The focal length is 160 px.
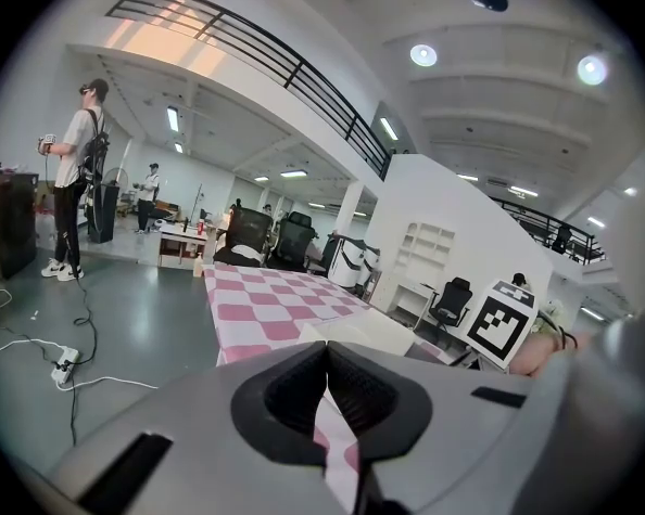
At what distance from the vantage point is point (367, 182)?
134.50 inches

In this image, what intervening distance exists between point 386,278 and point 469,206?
2226mm

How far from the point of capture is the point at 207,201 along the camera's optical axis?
16.092 ft

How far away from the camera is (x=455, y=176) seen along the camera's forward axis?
2695mm

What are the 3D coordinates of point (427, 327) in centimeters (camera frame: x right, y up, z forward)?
(199.3, -134.2, 267.2)

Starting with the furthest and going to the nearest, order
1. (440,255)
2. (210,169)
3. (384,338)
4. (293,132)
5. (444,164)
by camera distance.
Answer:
(444,164) > (210,169) > (440,255) > (293,132) > (384,338)

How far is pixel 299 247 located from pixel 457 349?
340.3 centimetres

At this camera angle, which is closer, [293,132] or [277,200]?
[293,132]

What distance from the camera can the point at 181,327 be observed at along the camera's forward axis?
1021 millimetres

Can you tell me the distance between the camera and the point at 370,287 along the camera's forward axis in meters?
3.158

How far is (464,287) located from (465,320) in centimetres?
67.3

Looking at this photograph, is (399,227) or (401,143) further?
(401,143)

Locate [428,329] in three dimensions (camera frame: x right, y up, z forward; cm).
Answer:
(199.7, -135.1, 264.0)

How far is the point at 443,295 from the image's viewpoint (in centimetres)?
254.1

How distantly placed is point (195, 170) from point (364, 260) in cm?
592.1

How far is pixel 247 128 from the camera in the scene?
2578 millimetres

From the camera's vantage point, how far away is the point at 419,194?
315.9 centimetres

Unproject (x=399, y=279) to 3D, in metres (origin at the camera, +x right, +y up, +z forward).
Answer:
(1.423, -0.402, 2.883)

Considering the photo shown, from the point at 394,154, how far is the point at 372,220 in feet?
6.207

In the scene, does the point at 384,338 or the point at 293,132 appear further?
the point at 293,132

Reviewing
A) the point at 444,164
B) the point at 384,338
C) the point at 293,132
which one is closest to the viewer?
the point at 384,338

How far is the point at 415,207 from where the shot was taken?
125.98 inches

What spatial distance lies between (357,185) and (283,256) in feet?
7.312
